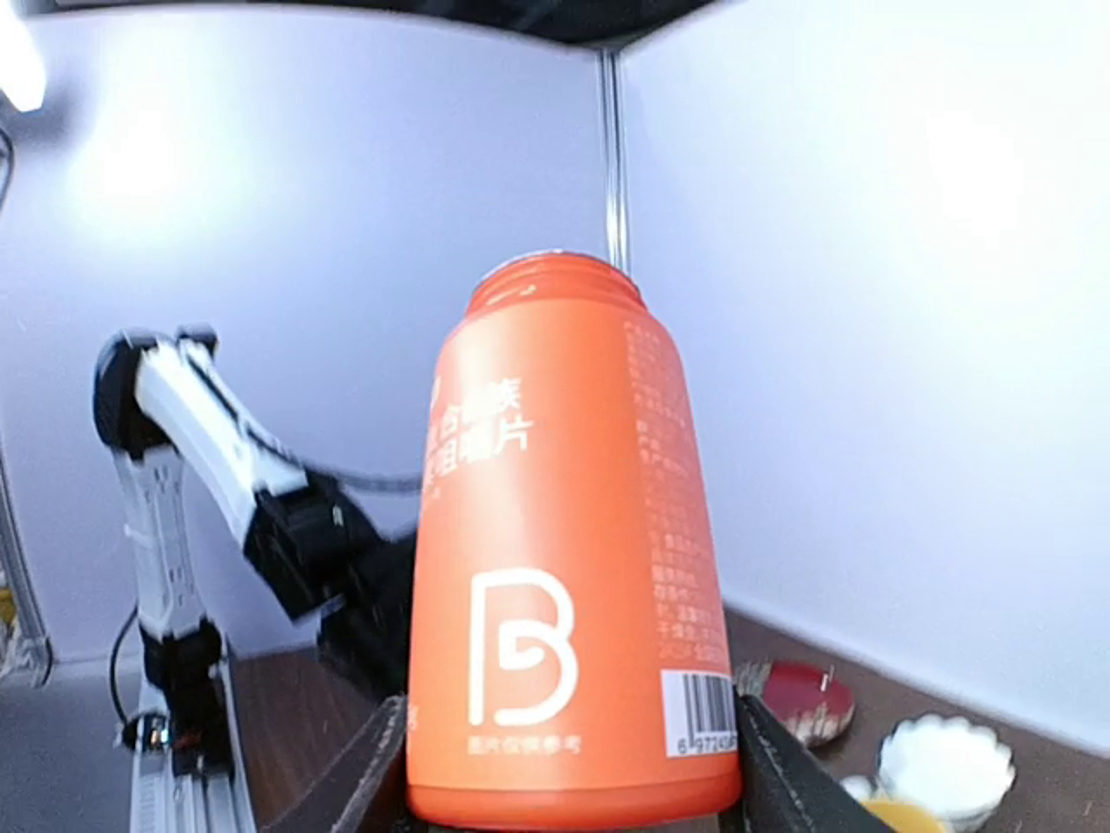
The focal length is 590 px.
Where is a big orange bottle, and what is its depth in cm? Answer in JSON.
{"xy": [573, 695], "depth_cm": 6.5}
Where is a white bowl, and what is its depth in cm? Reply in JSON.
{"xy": [946, 764], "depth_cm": 41.0}
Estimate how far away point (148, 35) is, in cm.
55.6
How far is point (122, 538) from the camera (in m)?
0.635
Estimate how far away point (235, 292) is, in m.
0.694
